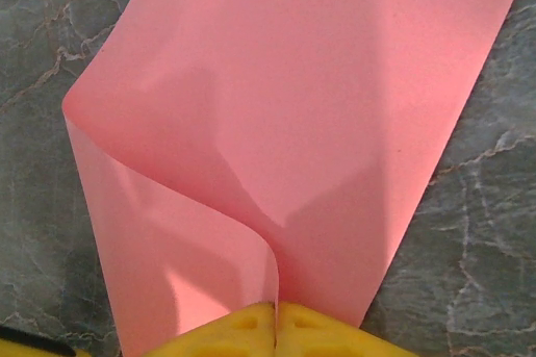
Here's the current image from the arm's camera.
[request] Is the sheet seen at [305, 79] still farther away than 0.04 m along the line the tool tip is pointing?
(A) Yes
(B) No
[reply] B
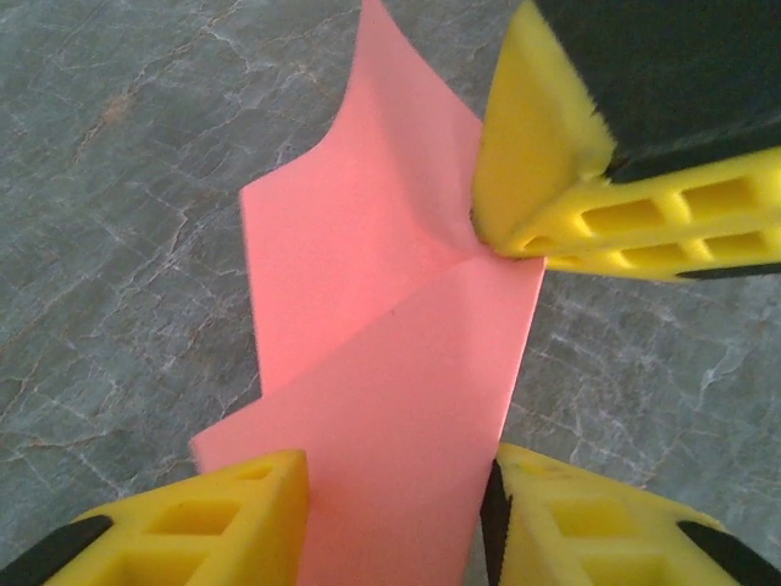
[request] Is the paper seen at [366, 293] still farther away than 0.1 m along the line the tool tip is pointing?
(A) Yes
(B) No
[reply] B
